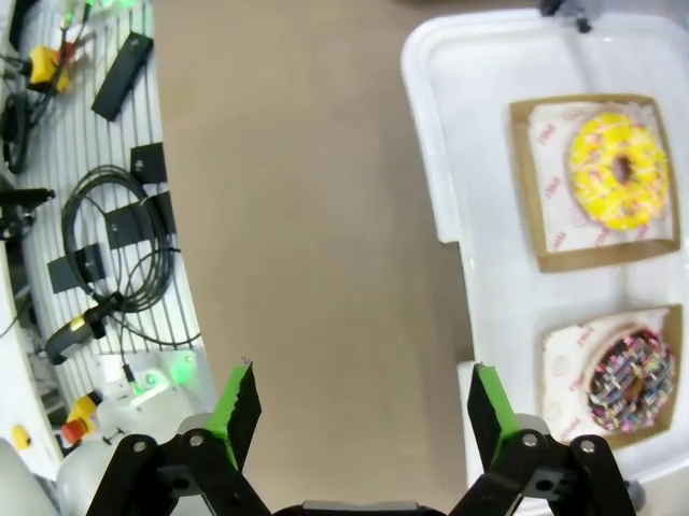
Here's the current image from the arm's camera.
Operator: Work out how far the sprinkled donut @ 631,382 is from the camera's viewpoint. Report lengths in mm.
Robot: 255 mm
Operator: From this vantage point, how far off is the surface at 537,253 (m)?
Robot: 0.290 m
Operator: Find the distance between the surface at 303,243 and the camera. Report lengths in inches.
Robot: 13.4 in
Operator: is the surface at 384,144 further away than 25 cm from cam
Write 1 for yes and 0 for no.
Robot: 1
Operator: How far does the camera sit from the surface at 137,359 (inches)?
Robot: 22.0 in
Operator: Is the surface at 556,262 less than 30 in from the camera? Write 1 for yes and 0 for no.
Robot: 1
